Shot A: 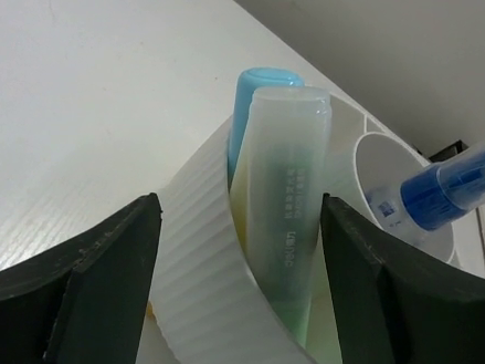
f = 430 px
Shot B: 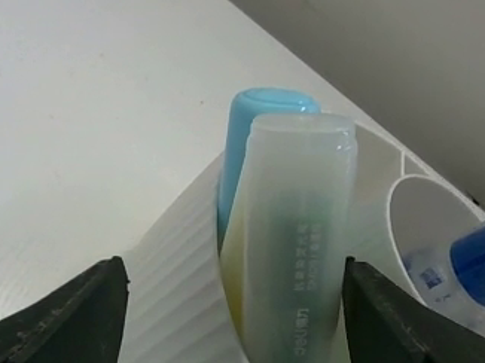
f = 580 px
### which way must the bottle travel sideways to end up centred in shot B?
Left.

